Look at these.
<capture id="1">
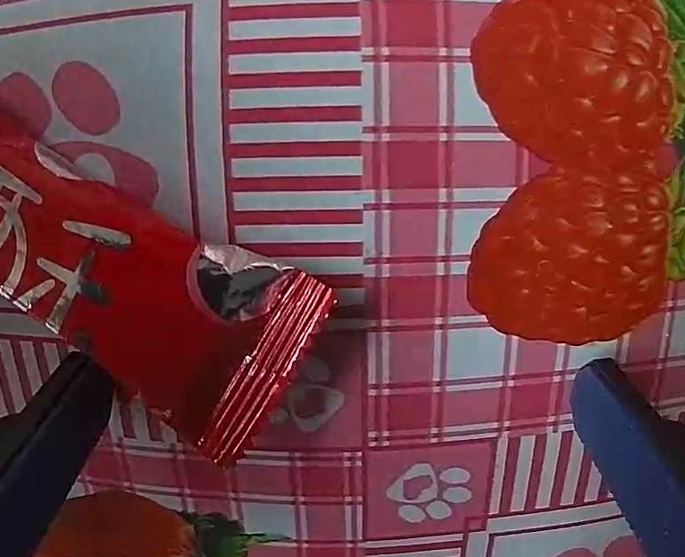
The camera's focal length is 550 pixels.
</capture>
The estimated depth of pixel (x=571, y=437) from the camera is 121 mm.
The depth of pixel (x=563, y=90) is 96 mm.
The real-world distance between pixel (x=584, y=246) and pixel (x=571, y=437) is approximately 48 mm.
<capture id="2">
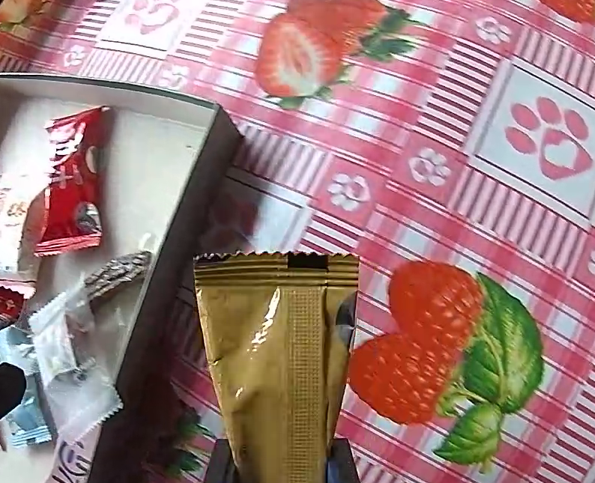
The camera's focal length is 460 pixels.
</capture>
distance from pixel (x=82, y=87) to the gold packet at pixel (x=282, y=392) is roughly 246 mm
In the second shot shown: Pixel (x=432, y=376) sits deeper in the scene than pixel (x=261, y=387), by 118 mm.
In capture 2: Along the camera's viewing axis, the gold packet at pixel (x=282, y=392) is 100 mm out.
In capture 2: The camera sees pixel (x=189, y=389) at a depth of 243 mm.
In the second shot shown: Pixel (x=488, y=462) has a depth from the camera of 203 mm.
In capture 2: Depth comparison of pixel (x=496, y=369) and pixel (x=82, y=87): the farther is pixel (x=82, y=87).
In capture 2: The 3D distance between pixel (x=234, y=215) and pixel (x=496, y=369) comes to 163 mm.
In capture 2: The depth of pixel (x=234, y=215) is 256 mm.
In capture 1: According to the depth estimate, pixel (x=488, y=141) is 100 mm from the camera.
